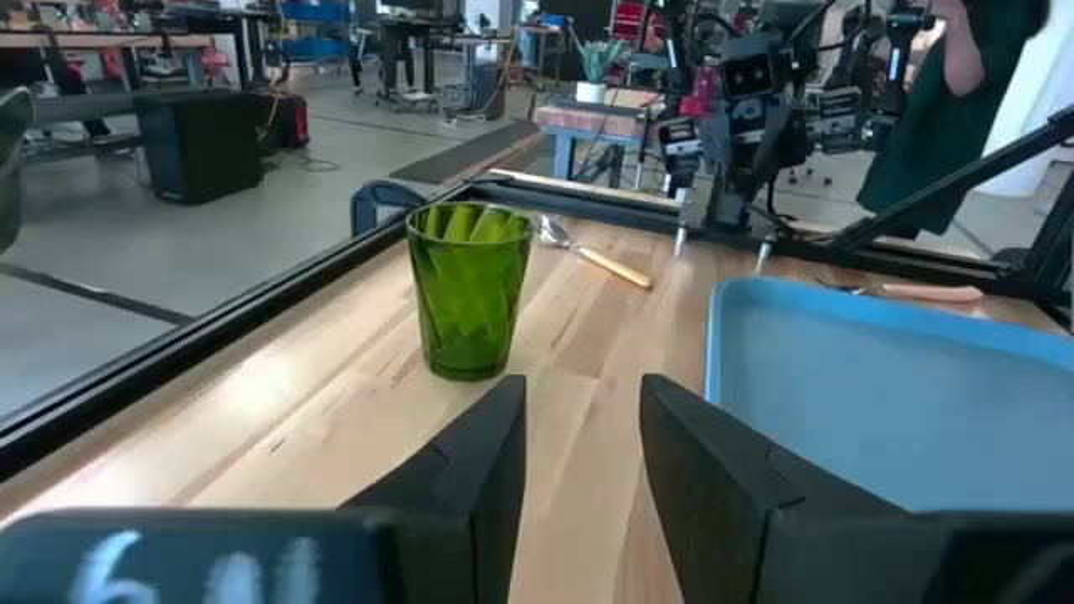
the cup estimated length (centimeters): 13.6
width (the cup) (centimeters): 7.1
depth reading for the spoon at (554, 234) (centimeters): 69.0
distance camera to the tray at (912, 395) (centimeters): 43.9
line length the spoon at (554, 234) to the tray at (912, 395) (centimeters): 41.4
